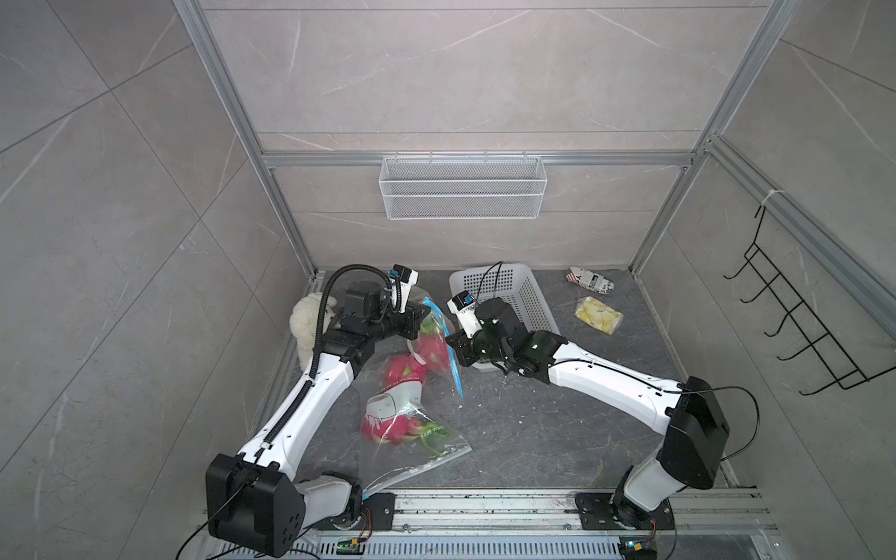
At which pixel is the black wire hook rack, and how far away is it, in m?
(757, 255), 0.771 m
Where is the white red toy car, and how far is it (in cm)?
(590, 280), 115.1 cm
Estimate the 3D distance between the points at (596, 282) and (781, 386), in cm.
53.1
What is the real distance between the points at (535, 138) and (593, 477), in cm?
86.1
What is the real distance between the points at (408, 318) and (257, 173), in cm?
65.1
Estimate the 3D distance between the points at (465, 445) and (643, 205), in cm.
90.1
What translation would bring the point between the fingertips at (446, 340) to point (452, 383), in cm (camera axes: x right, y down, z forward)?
1.4, 10.2, 0.6
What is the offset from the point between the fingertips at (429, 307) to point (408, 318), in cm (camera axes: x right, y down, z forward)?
-3.4, 1.9, -9.9
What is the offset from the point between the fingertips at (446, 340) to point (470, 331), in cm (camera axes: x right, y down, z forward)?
5.1, -3.2, -9.8
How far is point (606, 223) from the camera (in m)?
1.115
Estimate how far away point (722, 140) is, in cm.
86.2
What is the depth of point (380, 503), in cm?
76.1
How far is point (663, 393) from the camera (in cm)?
46.3
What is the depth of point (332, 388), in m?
0.511
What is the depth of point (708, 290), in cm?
94.0
